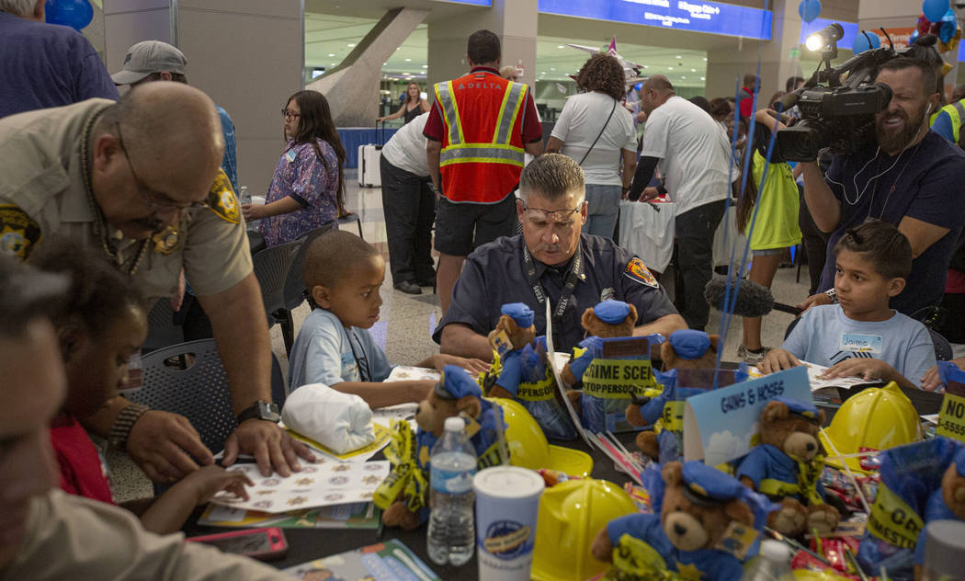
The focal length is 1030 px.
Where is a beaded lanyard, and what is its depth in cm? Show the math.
Position in the image: (97, 211)
Endpoints: (88, 120), (127, 273)
Size in the image = √((127 - 88)² + (273 - 120)²) = 158 px
Physical size ≈ 27.0 cm
Depth = focal length × physical size / size in the image = 1030 × 27.0 / 158 = 176.0 cm
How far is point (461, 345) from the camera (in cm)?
234.9
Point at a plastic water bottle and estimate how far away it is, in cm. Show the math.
Position in the image: (451, 496)
Endpoints: (449, 562), (454, 417)
Size in the image = √((454 - 449)² + (562 - 417)²) = 145 px
Physical size ≈ 19.8 cm
Depth = focal length × physical size / size in the image = 1030 × 19.8 / 145 = 140.6 cm
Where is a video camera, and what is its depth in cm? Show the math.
Position in the image: (836, 101)
Endpoints: (801, 160), (889, 38)
Size in the image = √((889 - 801)² + (160 - 38)²) = 150 px
Physical size ≈ 37.8 cm
Depth = focal length × physical size / size in the image = 1030 × 37.8 / 150 = 259.6 cm
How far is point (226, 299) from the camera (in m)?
1.96
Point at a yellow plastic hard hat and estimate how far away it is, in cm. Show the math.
Position in the image: (574, 528)
Endpoints: (541, 580), (604, 481)
Size in the image = √((604 - 541)² + (580 - 481)²) = 117 px
Physical size ≈ 15.5 cm
Depth = focal length × physical size / size in the image = 1030 × 15.5 / 117 = 136.5 cm
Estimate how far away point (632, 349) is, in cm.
173.8
